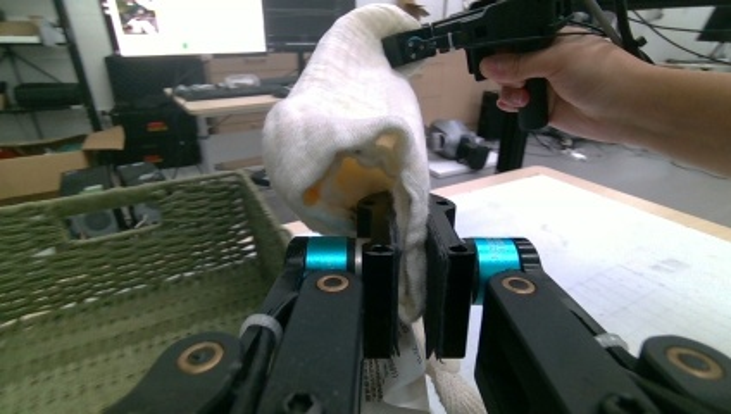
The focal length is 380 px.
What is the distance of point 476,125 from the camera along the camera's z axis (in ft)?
11.487

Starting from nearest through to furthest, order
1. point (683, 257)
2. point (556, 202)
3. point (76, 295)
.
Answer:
point (76, 295)
point (683, 257)
point (556, 202)

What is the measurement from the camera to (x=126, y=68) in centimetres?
248.2

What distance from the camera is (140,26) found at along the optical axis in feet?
4.849

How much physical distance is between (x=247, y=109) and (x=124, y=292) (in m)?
1.195

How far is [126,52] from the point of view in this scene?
1.491 metres

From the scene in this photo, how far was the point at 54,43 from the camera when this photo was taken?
2.337 m

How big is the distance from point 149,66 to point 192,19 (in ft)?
3.941

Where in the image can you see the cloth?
[362,130]

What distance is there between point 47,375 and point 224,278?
165 mm

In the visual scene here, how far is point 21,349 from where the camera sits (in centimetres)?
33.0

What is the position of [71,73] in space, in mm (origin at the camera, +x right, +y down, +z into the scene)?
(-1975, -899, 2490)

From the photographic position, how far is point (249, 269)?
0.437 meters

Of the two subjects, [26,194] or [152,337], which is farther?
[26,194]

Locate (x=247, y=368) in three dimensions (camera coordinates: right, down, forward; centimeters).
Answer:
(-1.8, 2.4, 5.6)

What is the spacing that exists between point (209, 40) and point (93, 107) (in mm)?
1375

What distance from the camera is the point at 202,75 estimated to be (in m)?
1.828

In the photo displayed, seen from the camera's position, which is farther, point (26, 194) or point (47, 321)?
point (26, 194)
